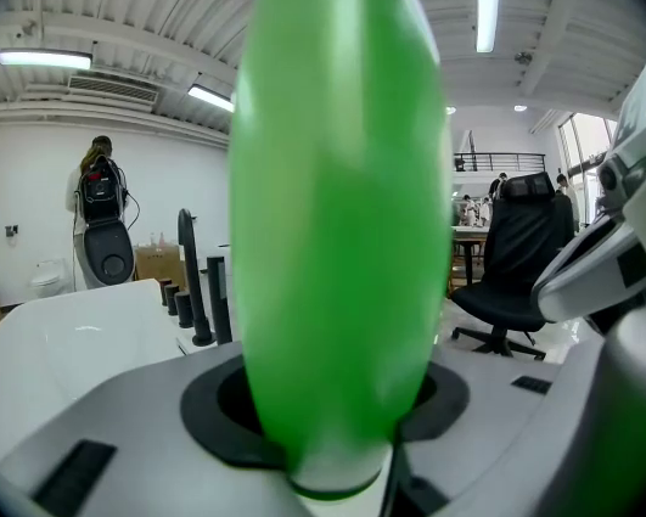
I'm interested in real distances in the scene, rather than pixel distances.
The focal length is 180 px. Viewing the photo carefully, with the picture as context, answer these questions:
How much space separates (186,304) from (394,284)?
19.02 inches

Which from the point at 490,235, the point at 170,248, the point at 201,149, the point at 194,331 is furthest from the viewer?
the point at 201,149

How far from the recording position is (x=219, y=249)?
10.044 ft

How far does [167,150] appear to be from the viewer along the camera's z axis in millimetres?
2168

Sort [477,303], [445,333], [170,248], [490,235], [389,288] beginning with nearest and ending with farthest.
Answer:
[389,288] → [477,303] → [490,235] → [445,333] → [170,248]

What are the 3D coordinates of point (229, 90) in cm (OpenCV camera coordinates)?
(-136.0, -241.0, 186.6)

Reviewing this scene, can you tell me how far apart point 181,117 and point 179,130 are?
543 mm

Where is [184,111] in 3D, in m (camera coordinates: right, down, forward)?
(-2.337, -2.434, 2.073)

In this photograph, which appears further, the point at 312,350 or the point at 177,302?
the point at 177,302

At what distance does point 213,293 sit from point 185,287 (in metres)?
2.60

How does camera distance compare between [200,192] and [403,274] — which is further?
[200,192]

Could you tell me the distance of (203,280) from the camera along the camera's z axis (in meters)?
2.62

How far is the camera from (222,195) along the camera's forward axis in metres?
3.17

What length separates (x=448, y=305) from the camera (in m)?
1.69

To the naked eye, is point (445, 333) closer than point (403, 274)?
No

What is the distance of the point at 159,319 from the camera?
0.43 m

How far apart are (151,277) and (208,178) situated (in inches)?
82.25

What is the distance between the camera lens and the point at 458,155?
608.8cm

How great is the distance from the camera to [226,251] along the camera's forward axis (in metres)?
3.03

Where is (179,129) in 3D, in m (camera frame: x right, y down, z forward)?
(-2.251, -1.982, 2.023)

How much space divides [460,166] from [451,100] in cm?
637.1

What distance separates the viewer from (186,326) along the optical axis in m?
0.38

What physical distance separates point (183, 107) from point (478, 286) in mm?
4282
